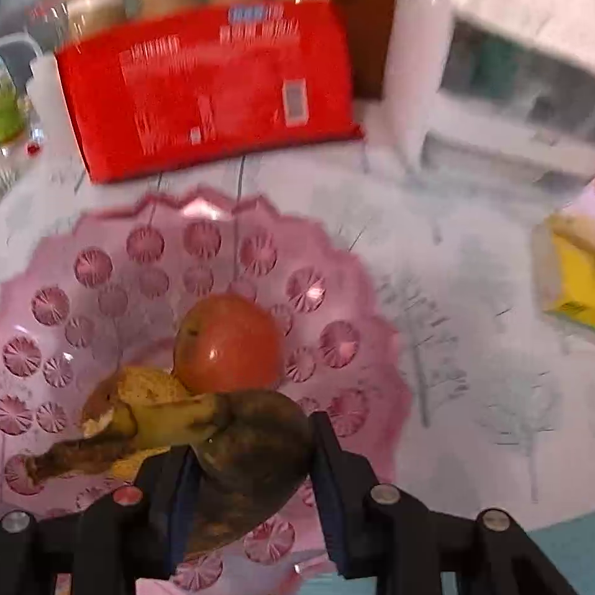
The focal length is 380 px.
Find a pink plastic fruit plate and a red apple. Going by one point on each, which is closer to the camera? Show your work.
Pink plastic fruit plate: at (102, 295), depth ≈ 26.8 cm
Red apple: at (227, 346), depth ≈ 21.1 cm
Comparison: 21.1 < 26.8
Answer: red apple
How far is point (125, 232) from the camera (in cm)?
26.4
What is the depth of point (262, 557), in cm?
16.7
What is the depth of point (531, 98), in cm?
22.6
